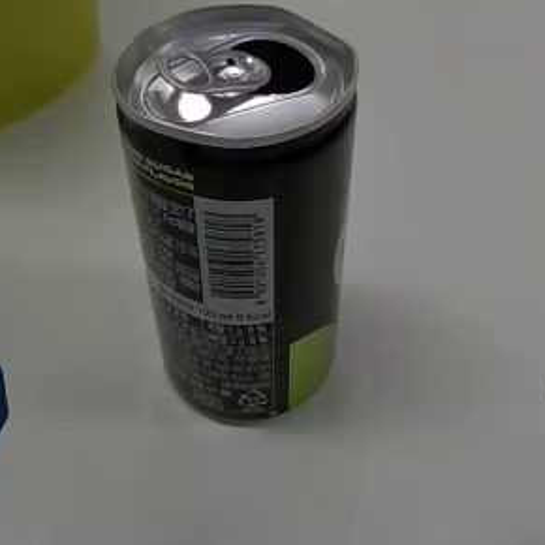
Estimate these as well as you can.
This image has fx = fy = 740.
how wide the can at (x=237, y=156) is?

It measures about 4.7 centimeters.

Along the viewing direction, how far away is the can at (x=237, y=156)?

The camera is 14.1 centimeters from the can at (x=237, y=156).

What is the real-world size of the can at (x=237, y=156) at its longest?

10.9 centimeters or so.

